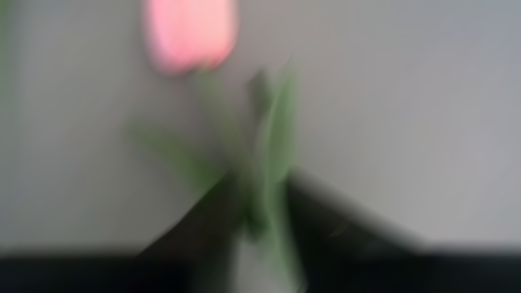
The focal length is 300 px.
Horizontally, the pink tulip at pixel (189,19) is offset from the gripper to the left.
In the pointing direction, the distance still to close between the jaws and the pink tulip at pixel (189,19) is 0.9 inches.
